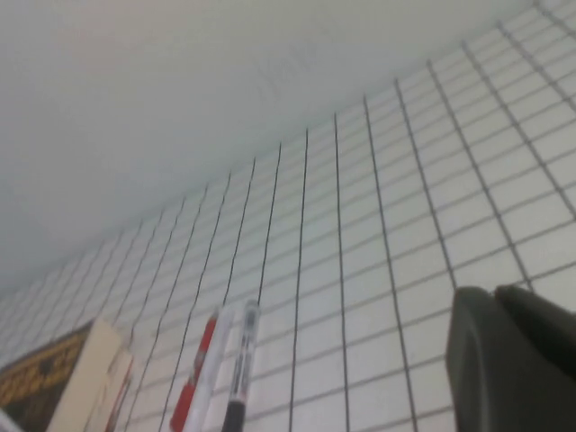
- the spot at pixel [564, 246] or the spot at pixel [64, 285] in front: the spot at pixel [564, 246]
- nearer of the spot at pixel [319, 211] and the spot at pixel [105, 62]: the spot at pixel [319, 211]
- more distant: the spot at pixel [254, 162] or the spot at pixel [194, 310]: the spot at pixel [254, 162]
